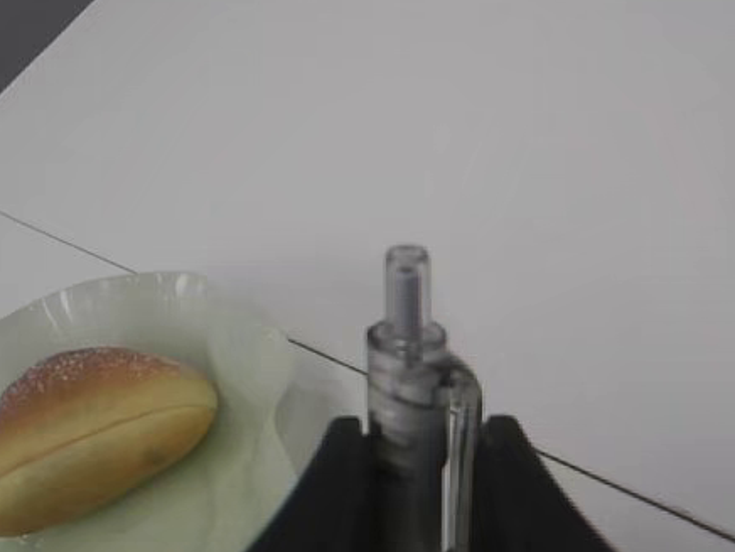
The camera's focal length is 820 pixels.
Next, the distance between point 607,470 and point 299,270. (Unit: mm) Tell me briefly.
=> Straight-line distance, point 607,470 to point 299,270: 199 mm.
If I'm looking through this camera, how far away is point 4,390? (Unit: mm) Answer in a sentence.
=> The distance from the camera to point 4,390 comes out to 415 mm.
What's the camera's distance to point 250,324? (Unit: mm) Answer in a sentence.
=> Along the camera's viewing axis, point 250,324 is 369 mm out.
